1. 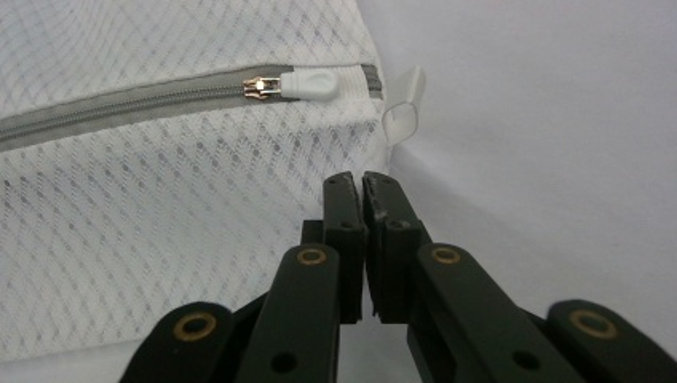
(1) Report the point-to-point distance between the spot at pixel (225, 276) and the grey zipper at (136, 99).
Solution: 0.080 metres
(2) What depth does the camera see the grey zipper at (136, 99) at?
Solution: 0.138 metres
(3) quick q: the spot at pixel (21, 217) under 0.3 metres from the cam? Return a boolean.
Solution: True
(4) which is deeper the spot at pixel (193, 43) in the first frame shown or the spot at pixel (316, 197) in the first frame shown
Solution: The spot at pixel (193, 43) in the first frame shown
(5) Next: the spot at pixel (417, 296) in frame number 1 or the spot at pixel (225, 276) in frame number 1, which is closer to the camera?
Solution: The spot at pixel (417, 296) in frame number 1
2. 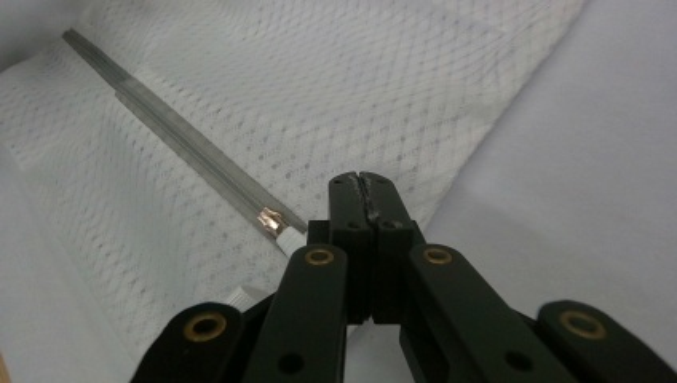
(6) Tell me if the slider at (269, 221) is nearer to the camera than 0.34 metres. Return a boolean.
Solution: True
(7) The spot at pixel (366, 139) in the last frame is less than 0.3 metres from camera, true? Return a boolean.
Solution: True
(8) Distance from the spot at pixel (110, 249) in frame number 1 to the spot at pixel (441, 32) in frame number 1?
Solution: 0.152 metres
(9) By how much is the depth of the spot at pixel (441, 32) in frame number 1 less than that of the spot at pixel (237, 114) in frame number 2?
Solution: 0.037 metres
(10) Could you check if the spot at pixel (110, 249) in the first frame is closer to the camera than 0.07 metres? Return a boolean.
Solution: False
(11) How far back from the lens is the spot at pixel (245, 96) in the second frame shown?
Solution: 0.178 metres
